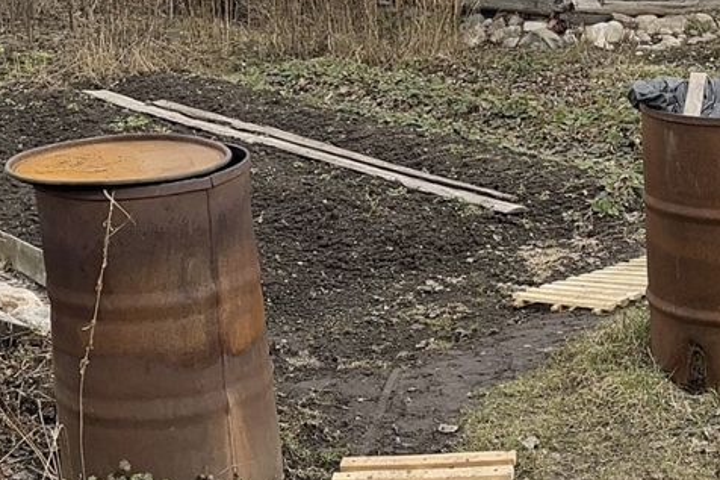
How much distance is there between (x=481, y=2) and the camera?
16.0 meters

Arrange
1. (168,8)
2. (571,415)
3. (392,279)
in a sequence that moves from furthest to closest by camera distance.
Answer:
(168,8) > (392,279) > (571,415)

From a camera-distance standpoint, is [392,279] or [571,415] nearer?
[571,415]

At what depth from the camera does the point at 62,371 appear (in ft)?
15.2

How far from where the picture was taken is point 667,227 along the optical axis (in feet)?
17.5

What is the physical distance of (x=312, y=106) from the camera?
1165 centimetres

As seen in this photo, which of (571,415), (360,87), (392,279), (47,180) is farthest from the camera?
(360,87)

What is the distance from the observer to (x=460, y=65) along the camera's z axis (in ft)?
43.4

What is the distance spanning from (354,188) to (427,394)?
319 centimetres

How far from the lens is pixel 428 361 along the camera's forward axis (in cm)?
623

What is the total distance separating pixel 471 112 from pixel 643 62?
2.89m

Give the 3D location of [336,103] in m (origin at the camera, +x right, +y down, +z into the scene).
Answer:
(-0.18, -1.06, 11.78)

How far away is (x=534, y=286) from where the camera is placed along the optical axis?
7.13m

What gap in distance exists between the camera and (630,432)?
16.8ft

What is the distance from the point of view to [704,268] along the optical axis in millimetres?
5234

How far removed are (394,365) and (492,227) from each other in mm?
2030

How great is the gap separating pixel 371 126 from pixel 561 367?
5.19 metres

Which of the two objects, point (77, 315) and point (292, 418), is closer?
point (77, 315)

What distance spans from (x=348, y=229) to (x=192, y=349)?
363 centimetres

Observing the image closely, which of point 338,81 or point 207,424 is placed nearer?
point 207,424

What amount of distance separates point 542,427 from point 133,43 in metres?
9.45

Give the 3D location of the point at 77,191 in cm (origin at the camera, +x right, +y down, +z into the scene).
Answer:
(-80, -14, 435)

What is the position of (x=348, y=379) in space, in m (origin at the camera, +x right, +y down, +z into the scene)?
(-0.04, 0.55, 6.07)
